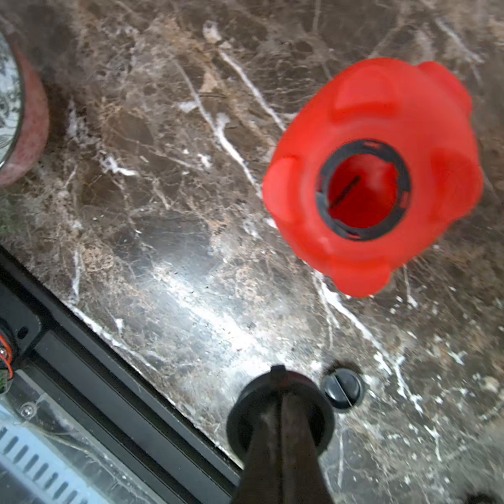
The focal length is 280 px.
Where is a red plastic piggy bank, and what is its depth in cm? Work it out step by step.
Location: (373, 175)
Edge pixels: (289, 243), (464, 89)
Size in the image = √((464 - 289)² + (243 - 89)²) = 233 px
True size ≈ 11.5 cm
Distance = focal length × true size / size in the image = 280 × 11.5 / 233 = 13.8 cm
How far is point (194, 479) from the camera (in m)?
0.23
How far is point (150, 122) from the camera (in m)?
0.22
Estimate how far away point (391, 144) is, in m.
0.13
